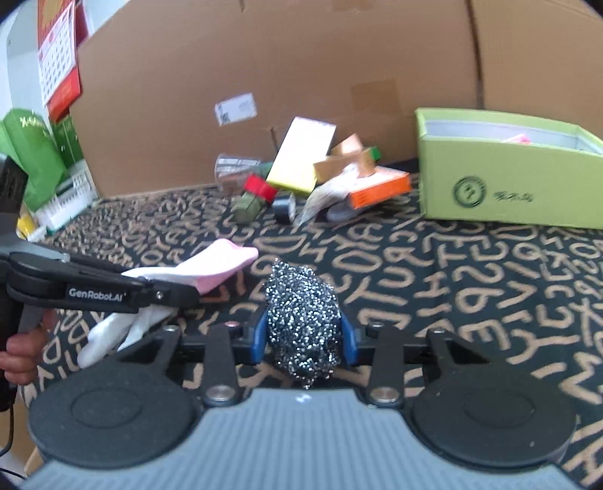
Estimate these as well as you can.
closest to lens, point column 217, row 362 or point column 240, row 287: point column 217, row 362
depth reading for point column 120, row 89 (millimetres): 451
depth at point column 123, row 58 (millimetres): 406
depth diff point column 529, row 239 - point column 306, row 377 (millimetres): 93
measured depth of point column 87, row 282 (millimetres): 126
